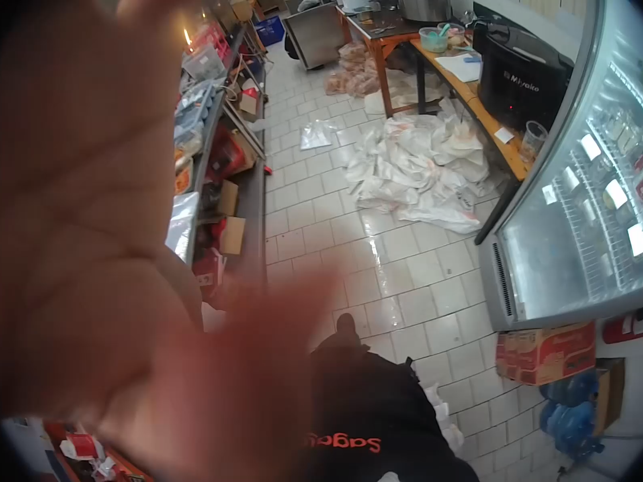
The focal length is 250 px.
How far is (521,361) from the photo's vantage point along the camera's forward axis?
2.305ft

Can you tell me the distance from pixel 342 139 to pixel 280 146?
0.600m

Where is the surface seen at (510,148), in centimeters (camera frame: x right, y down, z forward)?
(75.5, -36.8, 72.3)

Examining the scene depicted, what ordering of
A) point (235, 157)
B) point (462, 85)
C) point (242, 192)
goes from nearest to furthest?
point (462, 85) → point (235, 157) → point (242, 192)

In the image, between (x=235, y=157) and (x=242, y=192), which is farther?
(x=242, y=192)

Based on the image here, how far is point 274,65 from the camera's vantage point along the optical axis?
2957 mm

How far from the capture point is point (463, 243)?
1.420 metres

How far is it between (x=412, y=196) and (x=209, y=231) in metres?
1.303

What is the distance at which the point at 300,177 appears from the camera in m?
1.984

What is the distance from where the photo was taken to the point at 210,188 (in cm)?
167.9

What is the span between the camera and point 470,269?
1.310m

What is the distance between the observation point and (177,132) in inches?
44.92

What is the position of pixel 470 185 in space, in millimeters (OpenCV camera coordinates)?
(1016, -372, 1435)

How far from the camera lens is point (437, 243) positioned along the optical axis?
1428mm

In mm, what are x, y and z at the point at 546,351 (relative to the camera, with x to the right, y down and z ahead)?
(860, 438, 578)

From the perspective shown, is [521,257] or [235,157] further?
[235,157]

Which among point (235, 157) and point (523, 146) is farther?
point (235, 157)

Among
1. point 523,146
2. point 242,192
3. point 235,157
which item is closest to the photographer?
point 523,146

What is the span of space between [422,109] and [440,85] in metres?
0.377

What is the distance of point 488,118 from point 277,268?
5.456 feet

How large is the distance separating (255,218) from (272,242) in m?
0.281

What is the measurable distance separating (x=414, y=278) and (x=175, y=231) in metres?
1.261

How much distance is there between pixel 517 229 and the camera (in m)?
0.900
